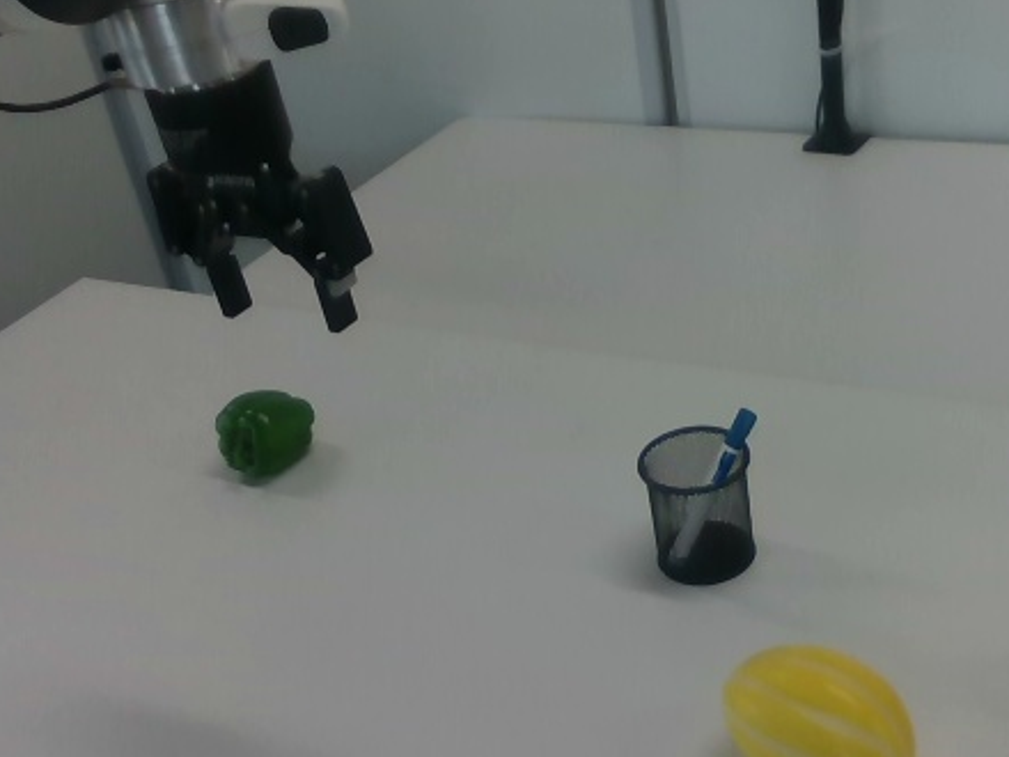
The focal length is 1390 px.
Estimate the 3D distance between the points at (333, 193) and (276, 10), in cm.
10.8
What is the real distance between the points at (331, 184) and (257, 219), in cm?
5.3
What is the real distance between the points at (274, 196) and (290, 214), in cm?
2.1
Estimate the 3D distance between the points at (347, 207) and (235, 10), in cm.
12.8
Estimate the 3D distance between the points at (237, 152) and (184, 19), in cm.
8.1
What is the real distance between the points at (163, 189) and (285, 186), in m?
0.101
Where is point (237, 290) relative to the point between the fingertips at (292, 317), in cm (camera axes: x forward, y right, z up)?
1.4, -4.0, 1.9
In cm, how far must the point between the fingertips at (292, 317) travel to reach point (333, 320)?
5.1
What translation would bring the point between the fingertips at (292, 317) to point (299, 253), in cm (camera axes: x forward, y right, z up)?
-5.8, 1.9, 3.5
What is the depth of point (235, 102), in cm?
79.8
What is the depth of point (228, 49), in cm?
77.9
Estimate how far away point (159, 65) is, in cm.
77.4
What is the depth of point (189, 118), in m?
0.796
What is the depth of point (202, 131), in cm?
80.0
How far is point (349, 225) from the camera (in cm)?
84.3
